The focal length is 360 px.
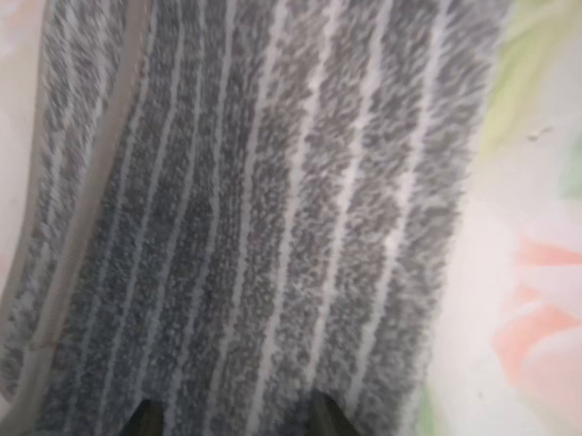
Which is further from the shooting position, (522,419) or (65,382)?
(65,382)

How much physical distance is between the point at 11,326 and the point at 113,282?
0.190ft

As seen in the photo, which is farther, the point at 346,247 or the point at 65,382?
the point at 65,382

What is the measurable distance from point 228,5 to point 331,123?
1.73 inches

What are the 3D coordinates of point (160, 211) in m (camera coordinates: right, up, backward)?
(-0.043, 0.002, -0.113)

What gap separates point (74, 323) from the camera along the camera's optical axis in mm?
124

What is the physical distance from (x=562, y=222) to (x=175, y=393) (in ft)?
0.37

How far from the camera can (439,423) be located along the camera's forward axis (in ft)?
0.33

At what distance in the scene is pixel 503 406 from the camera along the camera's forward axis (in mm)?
97

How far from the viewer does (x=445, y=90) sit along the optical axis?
91mm

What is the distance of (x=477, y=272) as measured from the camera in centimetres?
9.5

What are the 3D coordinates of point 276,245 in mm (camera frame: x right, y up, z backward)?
(-5, -7, -102)

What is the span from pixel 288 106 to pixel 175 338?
0.08 meters

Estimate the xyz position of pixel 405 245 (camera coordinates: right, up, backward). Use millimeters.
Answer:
(28, -6, -96)

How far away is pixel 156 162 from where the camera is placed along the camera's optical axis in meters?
0.11

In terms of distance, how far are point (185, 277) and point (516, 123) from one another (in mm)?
96

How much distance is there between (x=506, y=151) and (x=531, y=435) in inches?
2.46

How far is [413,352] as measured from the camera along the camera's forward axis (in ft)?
0.32

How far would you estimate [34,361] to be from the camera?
13.1cm

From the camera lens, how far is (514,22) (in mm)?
89

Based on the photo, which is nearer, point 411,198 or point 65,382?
point 411,198
